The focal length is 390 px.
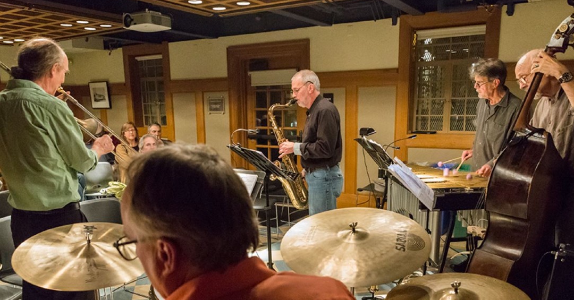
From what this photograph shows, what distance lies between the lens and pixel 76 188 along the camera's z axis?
6.94ft

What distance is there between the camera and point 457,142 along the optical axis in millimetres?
4717

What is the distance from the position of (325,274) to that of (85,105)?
307 inches

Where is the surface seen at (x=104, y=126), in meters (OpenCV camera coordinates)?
(-1.27, -0.16, 2.70)

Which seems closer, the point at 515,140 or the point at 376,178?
the point at 515,140

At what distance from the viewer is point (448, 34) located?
4730mm

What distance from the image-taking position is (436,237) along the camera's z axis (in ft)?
9.82

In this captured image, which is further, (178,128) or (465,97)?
(178,128)

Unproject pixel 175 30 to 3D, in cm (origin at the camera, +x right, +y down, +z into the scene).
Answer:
(-158, -170, 545)

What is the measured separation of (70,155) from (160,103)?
549 centimetres

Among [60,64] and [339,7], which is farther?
[339,7]

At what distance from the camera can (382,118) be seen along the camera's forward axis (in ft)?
16.7

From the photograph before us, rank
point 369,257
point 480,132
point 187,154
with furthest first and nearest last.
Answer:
1. point 480,132
2. point 369,257
3. point 187,154

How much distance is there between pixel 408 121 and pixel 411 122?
0.11 m

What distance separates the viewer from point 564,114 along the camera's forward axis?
2.11 meters

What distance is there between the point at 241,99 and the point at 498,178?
15.0ft

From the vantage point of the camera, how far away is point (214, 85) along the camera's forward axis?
6222 mm

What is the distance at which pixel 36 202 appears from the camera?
1968 mm

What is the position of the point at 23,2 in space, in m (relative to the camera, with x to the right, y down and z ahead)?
(-2.48, -1.39, 3.60)

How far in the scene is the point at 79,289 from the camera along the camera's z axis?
4.67 feet

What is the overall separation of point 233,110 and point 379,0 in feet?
8.86

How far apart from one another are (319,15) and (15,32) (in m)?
4.08

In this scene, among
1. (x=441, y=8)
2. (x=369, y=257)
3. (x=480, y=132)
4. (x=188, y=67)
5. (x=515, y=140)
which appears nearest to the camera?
(x=369, y=257)
